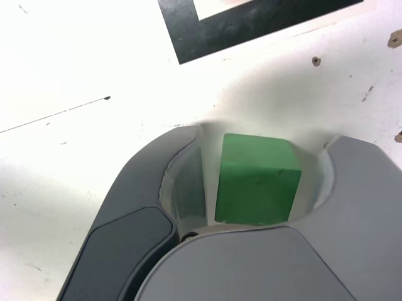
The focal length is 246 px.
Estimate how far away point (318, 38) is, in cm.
12.8
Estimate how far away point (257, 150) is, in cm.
13.4
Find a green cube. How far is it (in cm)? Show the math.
Location: (258, 179)
Endpoints: (219, 177), (297, 185)
Size in the image = sqrt((297 - 219)**2 + (185 - 177)**2) = 78 px
Real size ~ 3.8 cm
Distance = focal length * real size / size in the image = 246 * 3.8 / 78 = 12.0 cm
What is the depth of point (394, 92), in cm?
13.4
